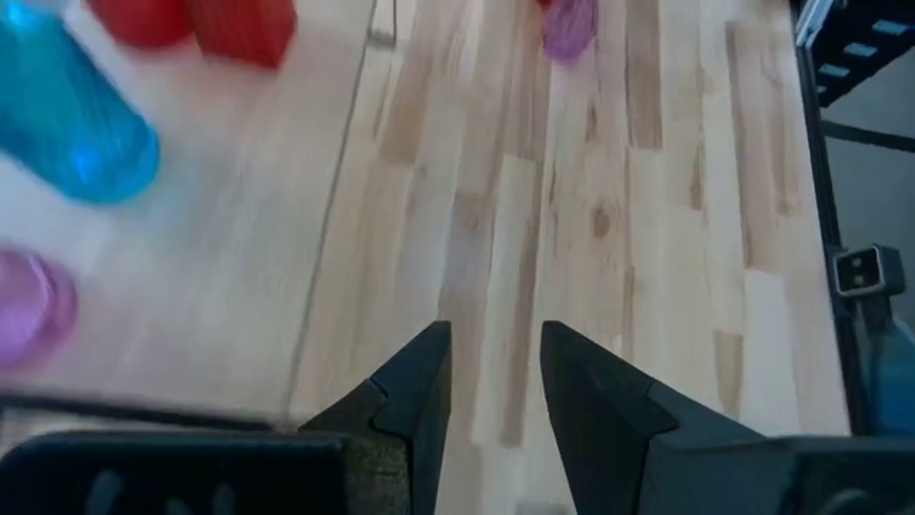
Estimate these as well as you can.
(1) Across the image, toward the red vase at column 243, row 27, which way does the pink vase at column 36, row 283 need to go? Left or right?
Solution: right
(2) In terms of the image's left and right, which way does the red vase at column 243, row 27 go to reach the teal bottle-shaped vase at column 75, row 133?
Solution: left
(3) Using the teal bottle-shaped vase at column 75, row 133 as the anchor, which vertical direction in the image is the red vase at column 243, row 27? Answer up or down.
Solution: up
